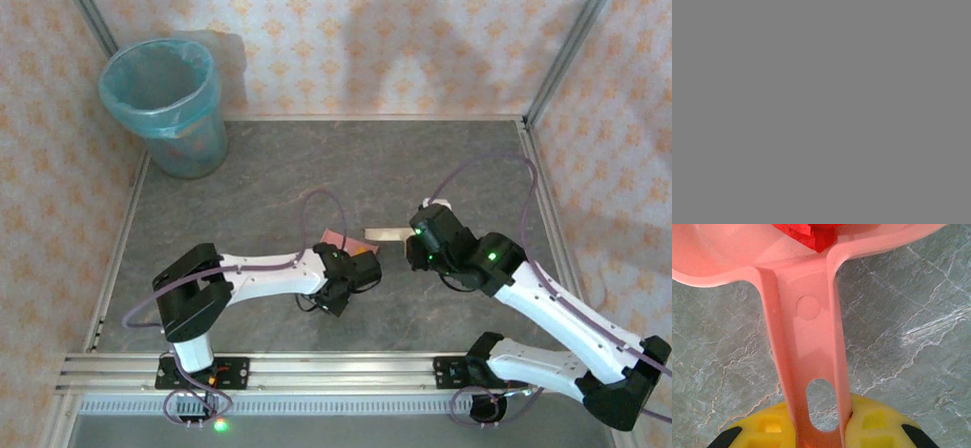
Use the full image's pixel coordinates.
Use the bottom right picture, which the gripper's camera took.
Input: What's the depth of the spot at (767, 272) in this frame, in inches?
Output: 2.5in
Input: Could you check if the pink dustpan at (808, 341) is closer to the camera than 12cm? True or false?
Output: true
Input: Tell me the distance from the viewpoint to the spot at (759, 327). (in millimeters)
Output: 117mm
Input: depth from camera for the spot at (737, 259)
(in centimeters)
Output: 9.7cm
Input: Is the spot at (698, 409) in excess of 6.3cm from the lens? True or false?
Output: true
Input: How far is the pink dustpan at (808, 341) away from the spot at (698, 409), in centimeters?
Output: 14.6cm
